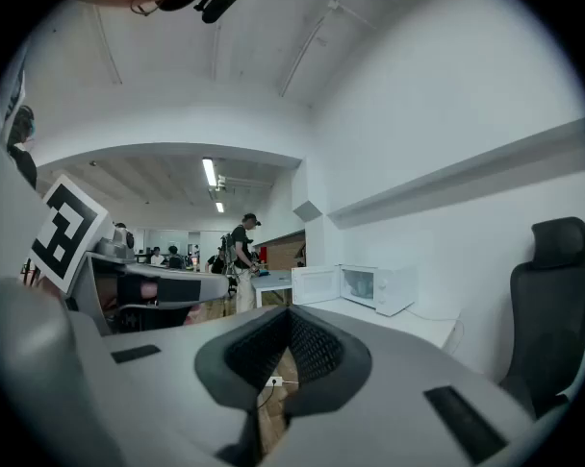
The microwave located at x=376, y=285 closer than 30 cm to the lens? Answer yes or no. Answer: no
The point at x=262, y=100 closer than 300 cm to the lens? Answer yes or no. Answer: yes
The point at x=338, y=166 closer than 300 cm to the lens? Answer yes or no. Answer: yes
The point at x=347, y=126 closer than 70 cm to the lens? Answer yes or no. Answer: no
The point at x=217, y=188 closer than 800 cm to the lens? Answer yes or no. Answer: yes
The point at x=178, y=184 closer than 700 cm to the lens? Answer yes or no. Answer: yes
